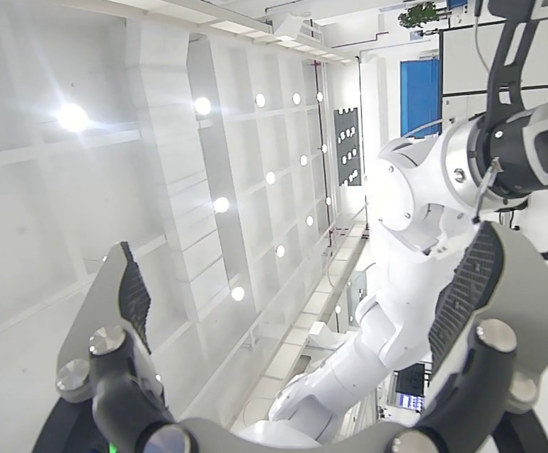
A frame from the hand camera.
Roughly how far is the spot at 129,64 from the spot at 492,388 in the actual scene, in millimetres?
4316

Is the spot at 492,388 more than 110 millimeters from where the picture was taken? Write 1 for yes and 0 for no.
0

The spot at 151,189 from the spot at 326,396, distance, in millimetres?
3905

Need depth of the spot at 429,198 from the camera. Give it in millimetres.
385

distance camera the spot at 129,64
Give it in millimetres.
3632

